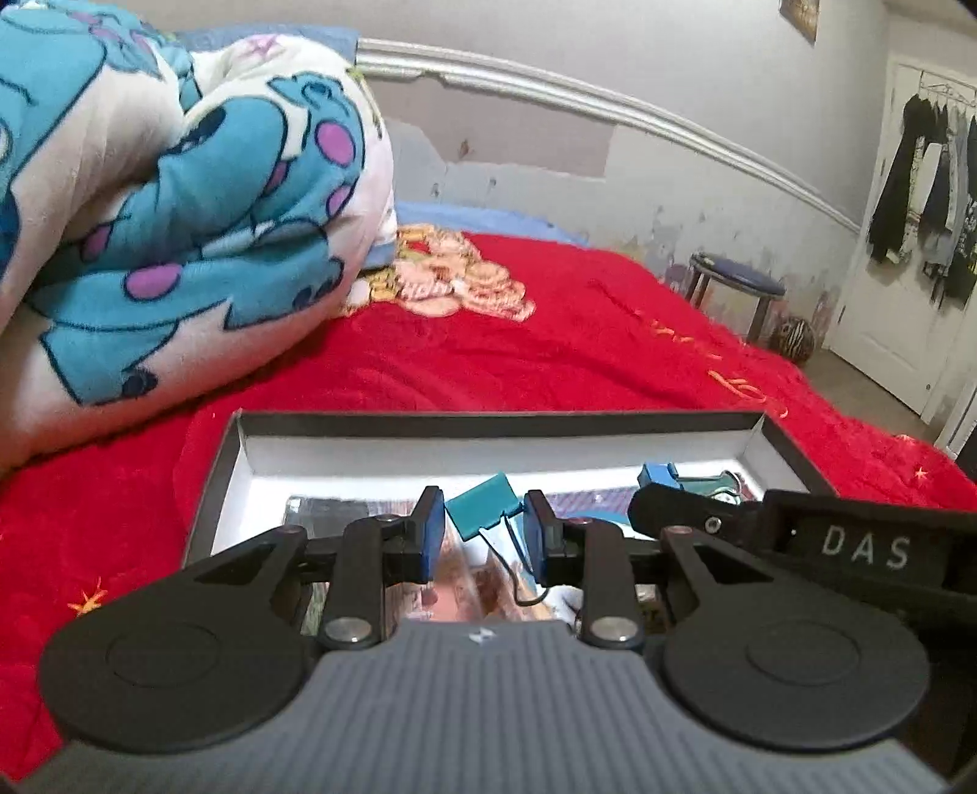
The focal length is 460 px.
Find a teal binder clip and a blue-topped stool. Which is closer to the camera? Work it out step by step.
Teal binder clip: pixel (483, 504), depth ≈ 15.0 cm
Blue-topped stool: pixel (739, 283), depth ≈ 103.8 cm
Comparison: 15.0 < 103.8
Answer: teal binder clip
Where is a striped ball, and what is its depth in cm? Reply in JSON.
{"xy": [794, 342], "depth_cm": 177.7}
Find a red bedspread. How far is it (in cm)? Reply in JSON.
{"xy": [550, 342], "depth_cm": 37.1}
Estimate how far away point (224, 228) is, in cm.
22.4
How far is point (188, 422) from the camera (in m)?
0.228
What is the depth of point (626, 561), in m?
0.081
